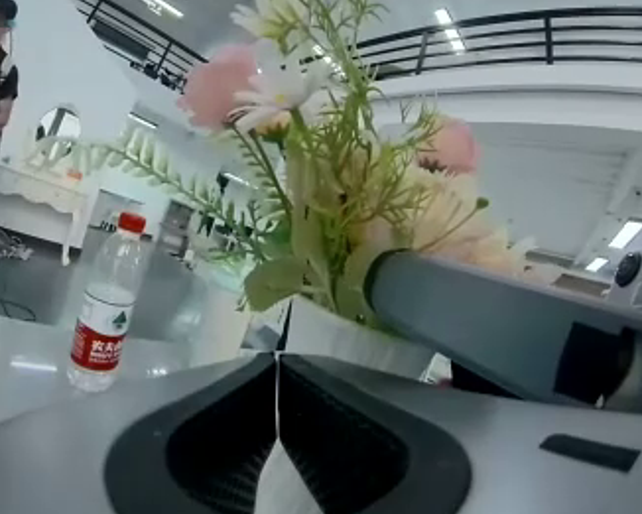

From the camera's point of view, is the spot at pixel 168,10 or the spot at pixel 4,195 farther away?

the spot at pixel 168,10

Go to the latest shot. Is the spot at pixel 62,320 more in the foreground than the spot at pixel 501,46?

yep

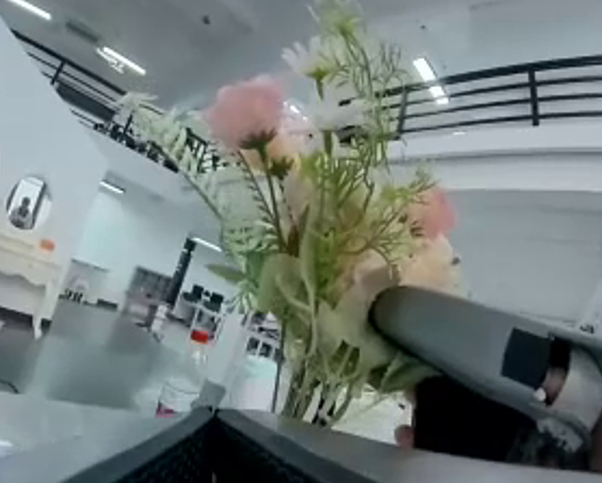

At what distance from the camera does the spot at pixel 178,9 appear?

roughly 5.68 m

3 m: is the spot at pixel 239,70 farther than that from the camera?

yep

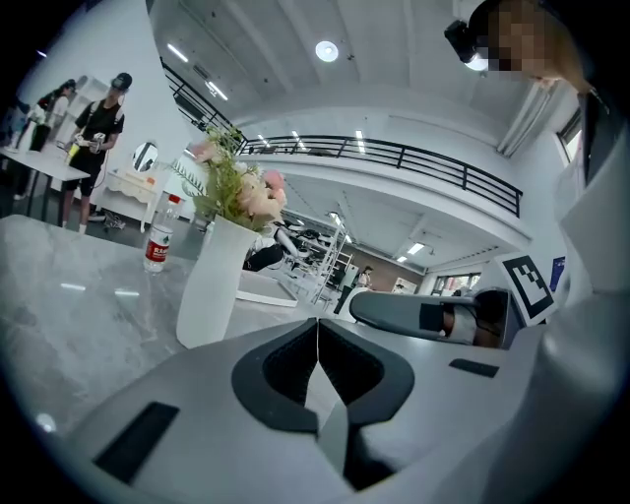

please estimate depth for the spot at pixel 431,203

roughly 2.08 m

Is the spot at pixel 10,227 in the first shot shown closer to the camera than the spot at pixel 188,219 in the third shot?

yep

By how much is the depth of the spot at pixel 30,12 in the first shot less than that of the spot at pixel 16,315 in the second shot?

1.09 m

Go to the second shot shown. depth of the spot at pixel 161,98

roughly 8.41 m

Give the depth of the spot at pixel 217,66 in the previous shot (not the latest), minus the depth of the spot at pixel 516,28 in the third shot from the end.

4.57 m

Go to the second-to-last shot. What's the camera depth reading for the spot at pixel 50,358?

roughly 2.23 m

